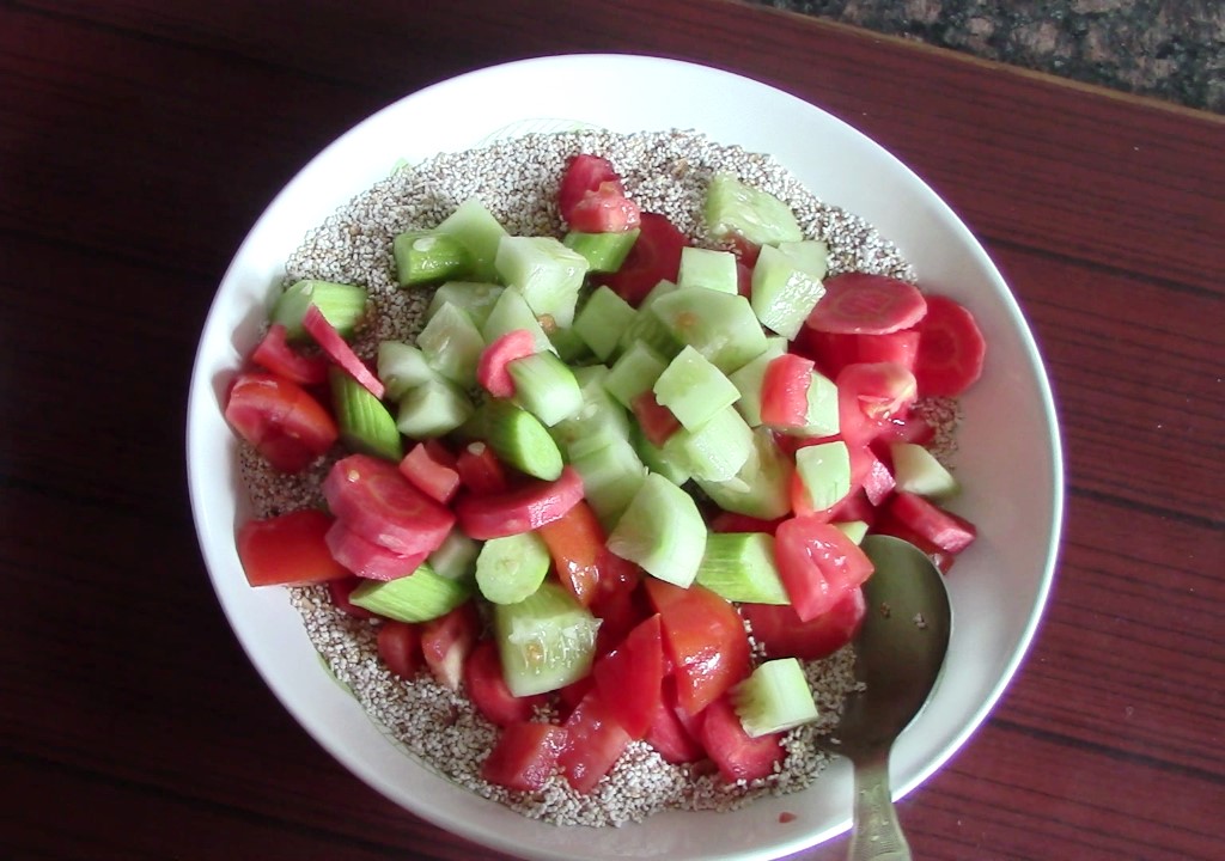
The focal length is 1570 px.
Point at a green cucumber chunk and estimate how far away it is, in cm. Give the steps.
Location: (662, 532)
Opposite edges: (643, 483), (686, 588)
Span in pixels = sqrt((686 - 643)^2 + (588 - 483)^2) = 113 px
Real span ≈ 2.8 cm
Distance = focal length * real span / span in pixels = 1570 * 2.8 / 113 = 38.9 cm
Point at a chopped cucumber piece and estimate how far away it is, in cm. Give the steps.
Location: (412, 596)
Opposite edges: (349, 599), (470, 593)
Span in pixels = sqrt((470 - 349)^2 + (599 - 593)^2) = 121 px
Real span ≈ 3.0 cm
Distance = focal length * real span / span in pixels = 1570 * 3.0 / 121 = 38.9 cm
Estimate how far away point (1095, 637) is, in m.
0.43
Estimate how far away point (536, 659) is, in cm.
38.2
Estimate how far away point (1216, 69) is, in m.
0.48
